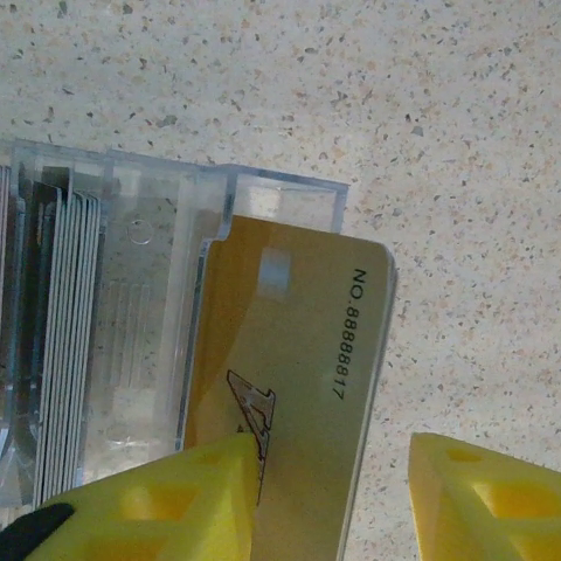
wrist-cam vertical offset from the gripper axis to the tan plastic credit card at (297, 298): up: 0.028 meters
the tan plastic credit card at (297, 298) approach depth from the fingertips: 0.016 meters
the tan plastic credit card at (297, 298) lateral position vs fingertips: left: 0.007 meters
